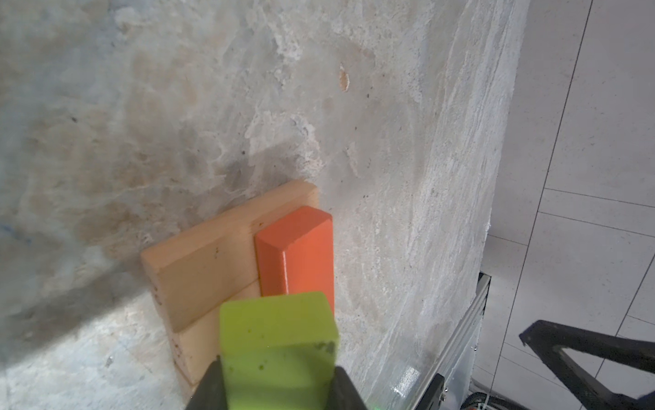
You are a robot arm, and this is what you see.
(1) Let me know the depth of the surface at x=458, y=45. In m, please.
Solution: 0.259 m
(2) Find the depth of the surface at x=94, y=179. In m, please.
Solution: 0.077 m
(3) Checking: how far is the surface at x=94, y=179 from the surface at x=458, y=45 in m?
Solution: 0.268 m
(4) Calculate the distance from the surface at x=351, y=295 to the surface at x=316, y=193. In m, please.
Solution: 0.107 m
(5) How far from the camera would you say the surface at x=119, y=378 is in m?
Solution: 0.098 m
